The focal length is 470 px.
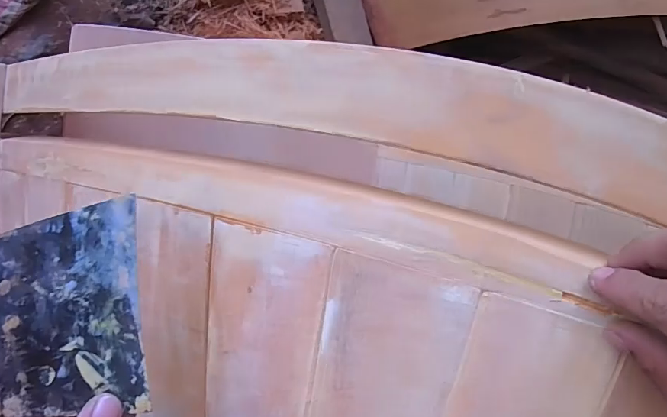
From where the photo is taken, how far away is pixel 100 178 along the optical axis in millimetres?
305

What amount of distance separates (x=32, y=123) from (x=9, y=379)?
2.393ft

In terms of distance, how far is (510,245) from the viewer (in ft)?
0.654

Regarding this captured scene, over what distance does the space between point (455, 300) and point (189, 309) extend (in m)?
0.162

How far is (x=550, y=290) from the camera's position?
0.637 feet

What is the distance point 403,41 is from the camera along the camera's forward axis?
3.693 feet

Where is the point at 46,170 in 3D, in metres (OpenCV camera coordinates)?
(-0.231, -0.045, 0.334)

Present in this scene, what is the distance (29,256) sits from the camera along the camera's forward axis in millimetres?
177

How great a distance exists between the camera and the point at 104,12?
76.5cm

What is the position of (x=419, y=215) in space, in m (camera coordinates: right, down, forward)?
(0.039, 0.003, 0.213)

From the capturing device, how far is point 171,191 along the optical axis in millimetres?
275

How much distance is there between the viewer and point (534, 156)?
0.193 meters

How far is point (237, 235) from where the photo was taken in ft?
0.841

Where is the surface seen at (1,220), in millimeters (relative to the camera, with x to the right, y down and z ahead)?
(-324, -10, 381)
